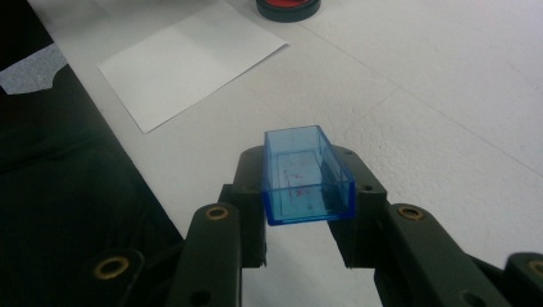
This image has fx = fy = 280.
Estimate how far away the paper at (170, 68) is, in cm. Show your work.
True span ≈ 14.5 cm
Endpoints: (121, 99), (248, 21)
Span in the image = √((248 − 121)² + (99 − 21)²) = 149 px
Depth = focal length × true span ÷ span in the image = 280 × 14.5 ÷ 149 = 27.2 cm
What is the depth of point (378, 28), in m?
0.266
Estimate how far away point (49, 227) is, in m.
0.196
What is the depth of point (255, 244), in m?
0.080
